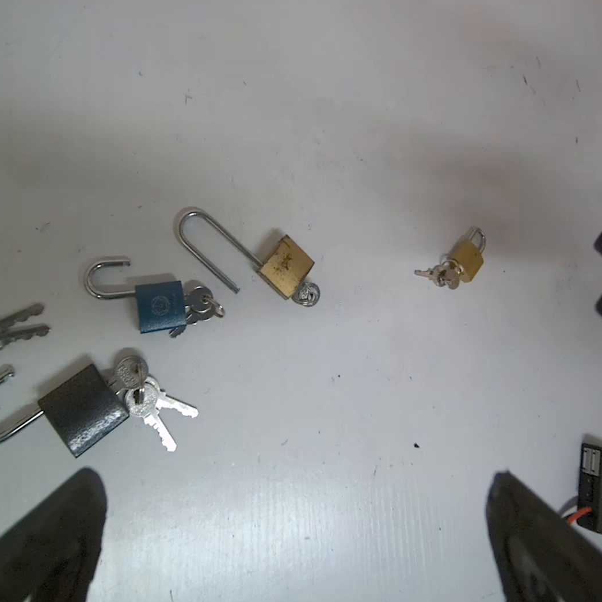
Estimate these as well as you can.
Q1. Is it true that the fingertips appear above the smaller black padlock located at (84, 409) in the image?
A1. no

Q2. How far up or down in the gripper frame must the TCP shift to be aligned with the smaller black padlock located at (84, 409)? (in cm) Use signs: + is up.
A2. -4.9

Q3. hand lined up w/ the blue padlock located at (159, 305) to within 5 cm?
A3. no

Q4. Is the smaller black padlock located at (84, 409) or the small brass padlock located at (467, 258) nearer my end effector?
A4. smaller black padlock

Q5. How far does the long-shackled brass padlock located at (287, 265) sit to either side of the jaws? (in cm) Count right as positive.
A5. -0.3

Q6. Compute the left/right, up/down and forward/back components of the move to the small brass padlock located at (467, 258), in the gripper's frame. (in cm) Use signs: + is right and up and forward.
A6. [14.2, -4.1, 22.2]

